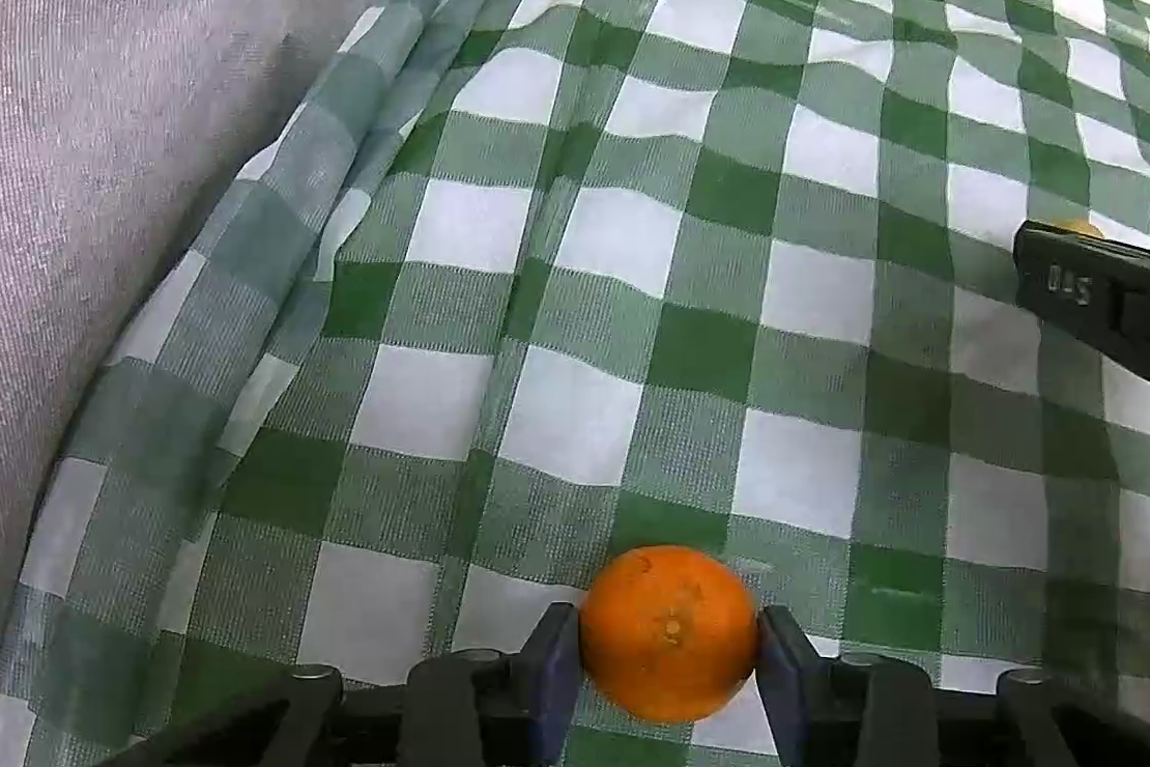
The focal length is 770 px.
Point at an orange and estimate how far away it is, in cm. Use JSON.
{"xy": [669, 648], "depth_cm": 13.9}
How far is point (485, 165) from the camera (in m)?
0.227
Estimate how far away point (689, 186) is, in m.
0.232
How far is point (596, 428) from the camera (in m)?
0.198
